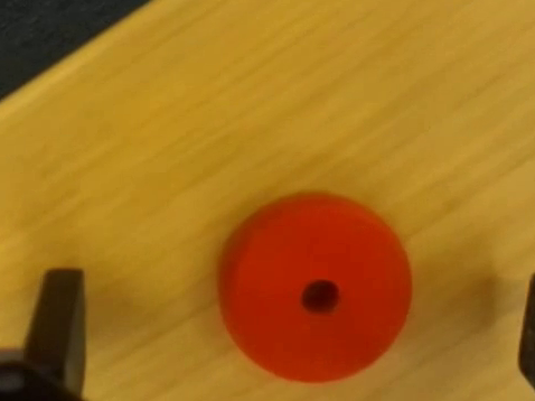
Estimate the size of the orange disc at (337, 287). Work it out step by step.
Physical size ~ 3.6 cm
Edges: (219, 287), (411, 287)
Size in pixels = 411 - 219 = 192 px
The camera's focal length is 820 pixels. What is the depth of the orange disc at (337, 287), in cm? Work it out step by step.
Depth = focal length * physical size / size in pixels = 820 * 3.6 / 192 = 15.4 cm
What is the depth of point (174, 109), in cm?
15.8
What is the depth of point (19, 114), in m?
0.158
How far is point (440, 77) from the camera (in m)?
0.159
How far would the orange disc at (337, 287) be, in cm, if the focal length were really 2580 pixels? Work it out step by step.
Depth = focal length * physical size / size in pixels = 2580 * 3.6 / 192 = 48.4 cm
